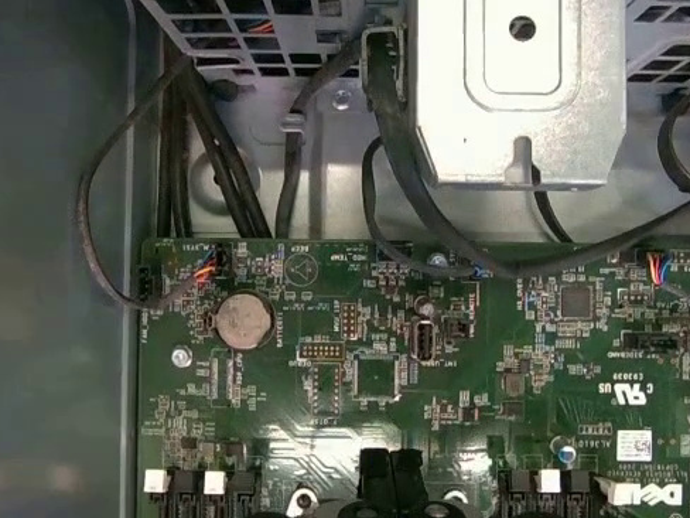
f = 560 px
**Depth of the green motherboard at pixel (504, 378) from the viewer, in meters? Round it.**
About 0.21 m.

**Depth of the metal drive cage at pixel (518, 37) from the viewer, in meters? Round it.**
About 0.13 m.

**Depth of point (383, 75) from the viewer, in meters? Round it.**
About 0.14 m.

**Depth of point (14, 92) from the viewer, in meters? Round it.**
About 0.14 m.

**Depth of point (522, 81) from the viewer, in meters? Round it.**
About 0.13 m.

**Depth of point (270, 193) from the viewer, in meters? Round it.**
About 0.23 m.

